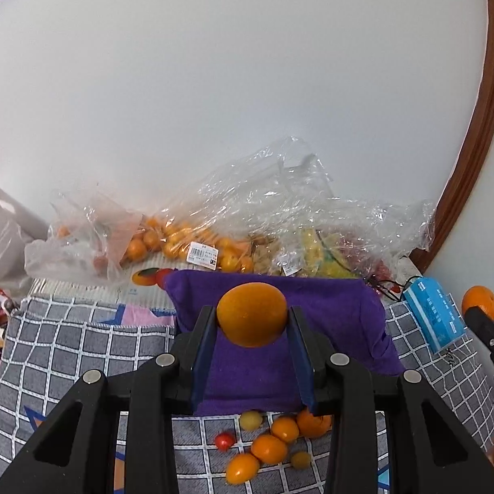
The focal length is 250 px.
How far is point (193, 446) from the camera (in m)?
0.211
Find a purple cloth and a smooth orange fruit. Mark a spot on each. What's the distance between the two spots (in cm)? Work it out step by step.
Purple cloth: at (341, 308), depth ≈ 42.0 cm
Smooth orange fruit: at (252, 312), depth ≈ 10.6 cm
Offset across the image ≈ 18.1 cm
Depth offset = 42.0 - 10.6 = 31.4 cm
Distance = sqrt(offset across the image^2 + depth offset^2) = sqrt(18.1^2 + 31.4^2) = 36.2 cm
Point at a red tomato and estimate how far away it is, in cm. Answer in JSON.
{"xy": [225, 440], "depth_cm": 21.3}
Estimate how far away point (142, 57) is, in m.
0.282
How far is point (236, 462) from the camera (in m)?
0.191
